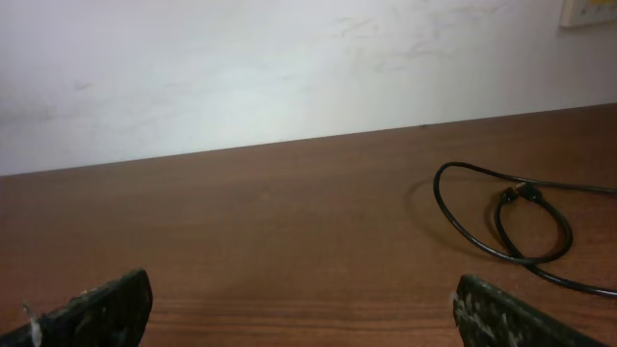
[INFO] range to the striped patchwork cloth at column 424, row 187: Can't see any striped patchwork cloth
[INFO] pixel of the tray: Not in this picture
[INFO] measured depth of the white wall at column 290, row 67: 57 cm
